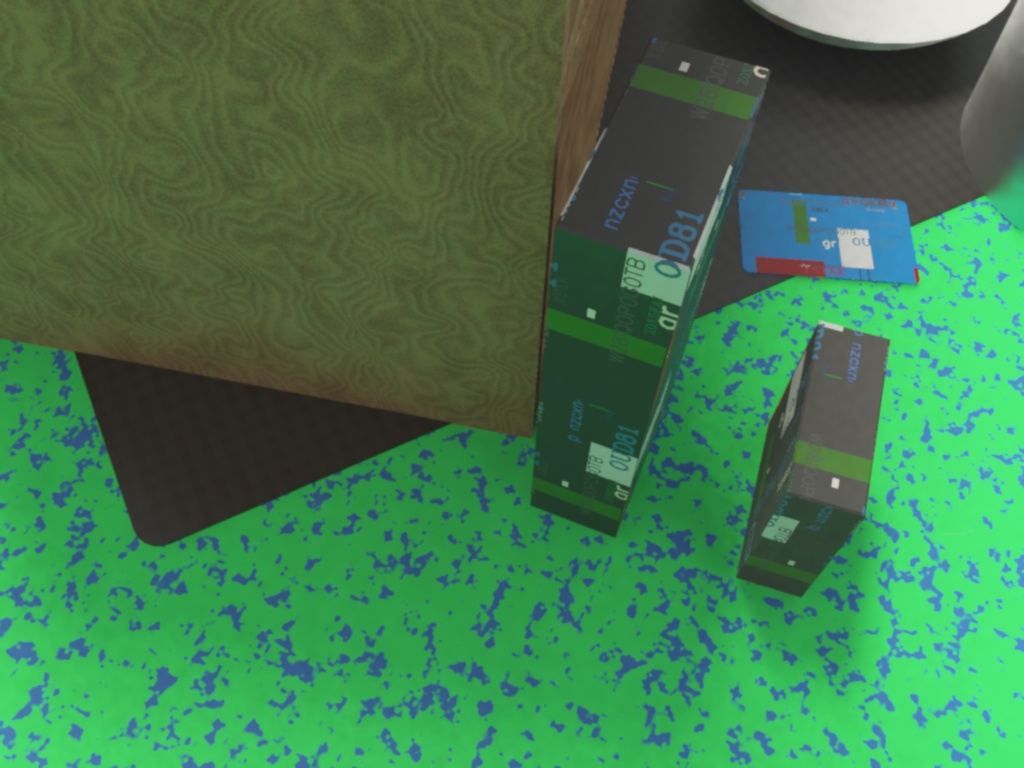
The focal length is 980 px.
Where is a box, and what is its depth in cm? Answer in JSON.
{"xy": [635, 274], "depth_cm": 26.2}
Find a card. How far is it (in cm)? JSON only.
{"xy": [826, 237], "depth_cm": 48.9}
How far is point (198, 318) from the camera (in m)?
0.40
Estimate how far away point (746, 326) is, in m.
0.46
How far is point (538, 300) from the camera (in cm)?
34.2
